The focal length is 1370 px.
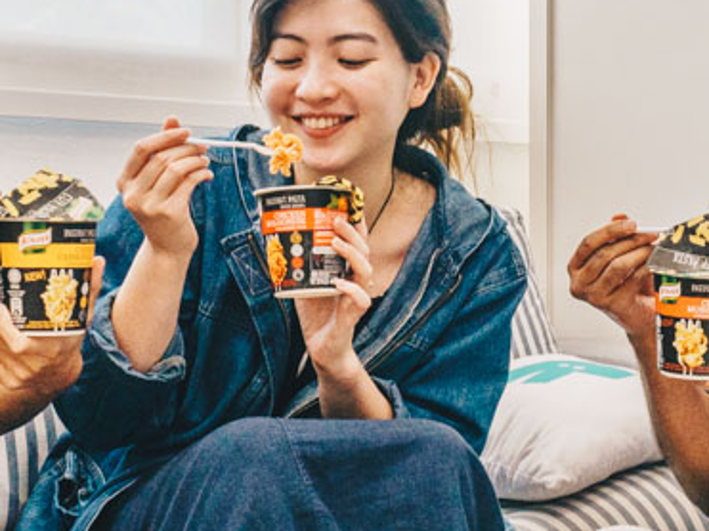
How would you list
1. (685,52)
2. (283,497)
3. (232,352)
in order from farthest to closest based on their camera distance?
(685,52) → (232,352) → (283,497)

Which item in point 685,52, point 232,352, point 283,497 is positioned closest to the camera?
point 283,497

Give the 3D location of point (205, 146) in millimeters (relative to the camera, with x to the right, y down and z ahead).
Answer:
(-166, -134, 1557)

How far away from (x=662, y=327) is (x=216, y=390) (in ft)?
1.80

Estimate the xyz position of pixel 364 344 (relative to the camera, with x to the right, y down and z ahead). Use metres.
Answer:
(0.01, 0.10, 1.65)

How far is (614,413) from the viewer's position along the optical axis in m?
2.05

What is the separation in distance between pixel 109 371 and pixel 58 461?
0.59 ft

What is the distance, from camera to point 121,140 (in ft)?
7.74

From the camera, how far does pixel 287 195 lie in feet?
4.69

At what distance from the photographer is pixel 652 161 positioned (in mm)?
2630

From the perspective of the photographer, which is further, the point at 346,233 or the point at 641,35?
the point at 641,35

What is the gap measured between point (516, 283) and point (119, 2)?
1067 millimetres

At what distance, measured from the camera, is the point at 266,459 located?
4.49 ft

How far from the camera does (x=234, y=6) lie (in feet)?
8.40

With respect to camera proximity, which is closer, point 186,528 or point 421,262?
point 186,528

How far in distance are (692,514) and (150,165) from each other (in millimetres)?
1077

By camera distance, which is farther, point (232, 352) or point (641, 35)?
point (641, 35)

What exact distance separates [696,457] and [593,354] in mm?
1172

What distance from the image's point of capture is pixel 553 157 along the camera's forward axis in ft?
9.27

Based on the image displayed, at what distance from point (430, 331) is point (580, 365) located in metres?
0.65

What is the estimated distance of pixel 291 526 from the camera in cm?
136

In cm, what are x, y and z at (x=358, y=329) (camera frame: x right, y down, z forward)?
(1, 8, 166)

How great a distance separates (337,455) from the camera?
1.39 meters
